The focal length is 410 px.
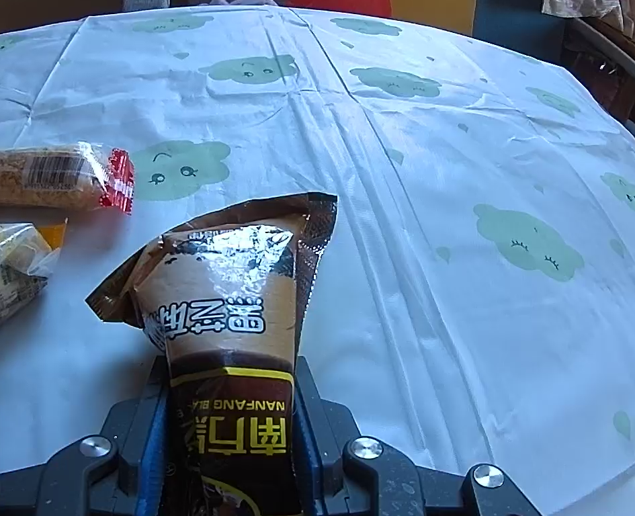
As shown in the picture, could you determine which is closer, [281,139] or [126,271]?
[126,271]

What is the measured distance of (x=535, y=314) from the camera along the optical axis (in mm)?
162

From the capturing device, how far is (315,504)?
0.212 feet

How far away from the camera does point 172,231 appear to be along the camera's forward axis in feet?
0.375

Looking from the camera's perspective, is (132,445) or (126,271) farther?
(126,271)

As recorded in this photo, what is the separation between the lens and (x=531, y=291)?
0.559ft

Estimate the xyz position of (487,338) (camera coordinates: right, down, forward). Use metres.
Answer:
(0.067, 0.030, 0.149)

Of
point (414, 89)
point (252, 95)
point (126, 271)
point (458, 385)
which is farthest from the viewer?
point (414, 89)

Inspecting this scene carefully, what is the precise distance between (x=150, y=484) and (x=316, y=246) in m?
0.079

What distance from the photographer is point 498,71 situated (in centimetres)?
34.6

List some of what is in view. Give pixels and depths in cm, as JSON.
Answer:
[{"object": "grain bar", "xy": [29, 179], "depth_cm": 14.0}, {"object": "brown snack bag", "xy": [231, 330], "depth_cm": 9.5}]

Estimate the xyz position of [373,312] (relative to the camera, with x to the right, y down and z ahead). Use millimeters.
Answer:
(21, 20, 149)

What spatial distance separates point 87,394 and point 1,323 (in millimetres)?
45

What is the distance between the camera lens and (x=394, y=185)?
198mm

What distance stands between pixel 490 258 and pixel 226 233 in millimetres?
124

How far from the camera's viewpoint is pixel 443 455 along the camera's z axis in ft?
0.380

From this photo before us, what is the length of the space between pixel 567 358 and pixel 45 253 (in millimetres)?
210

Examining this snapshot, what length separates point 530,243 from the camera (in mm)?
192
